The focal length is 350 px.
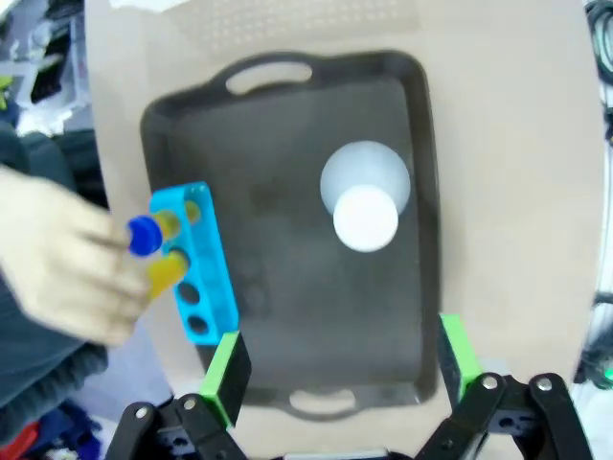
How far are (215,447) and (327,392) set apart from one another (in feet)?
1.221

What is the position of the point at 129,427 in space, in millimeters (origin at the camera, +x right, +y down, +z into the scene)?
(-55, 59, 85)

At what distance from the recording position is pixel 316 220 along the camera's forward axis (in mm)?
351

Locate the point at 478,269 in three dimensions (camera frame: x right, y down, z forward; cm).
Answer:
(18.2, 3.7, 34.2)

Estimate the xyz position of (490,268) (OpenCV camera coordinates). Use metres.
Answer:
(0.196, 0.036, 0.339)

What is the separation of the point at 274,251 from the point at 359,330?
13.1 centimetres

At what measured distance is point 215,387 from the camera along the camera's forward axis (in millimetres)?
108

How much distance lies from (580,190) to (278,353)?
40.3 centimetres

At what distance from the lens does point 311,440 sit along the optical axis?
458mm

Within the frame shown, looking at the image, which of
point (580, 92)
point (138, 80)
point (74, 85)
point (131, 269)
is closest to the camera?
point (131, 269)

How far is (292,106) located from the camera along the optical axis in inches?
12.64

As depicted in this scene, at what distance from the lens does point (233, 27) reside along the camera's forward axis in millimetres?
307

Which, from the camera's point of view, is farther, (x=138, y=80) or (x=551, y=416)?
(x=138, y=80)

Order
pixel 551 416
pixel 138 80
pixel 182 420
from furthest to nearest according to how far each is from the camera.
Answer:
pixel 138 80, pixel 182 420, pixel 551 416

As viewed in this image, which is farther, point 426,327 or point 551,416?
point 426,327

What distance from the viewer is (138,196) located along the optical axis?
1.252ft

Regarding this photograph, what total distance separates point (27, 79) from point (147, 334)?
1.418m

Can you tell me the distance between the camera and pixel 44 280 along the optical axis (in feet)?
0.524

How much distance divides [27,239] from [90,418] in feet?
9.487

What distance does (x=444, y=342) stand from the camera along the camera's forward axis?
0.120 metres

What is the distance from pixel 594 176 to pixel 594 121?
0.062 meters

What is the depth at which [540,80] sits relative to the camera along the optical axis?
271mm

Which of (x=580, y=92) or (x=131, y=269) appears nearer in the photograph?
(x=131, y=269)
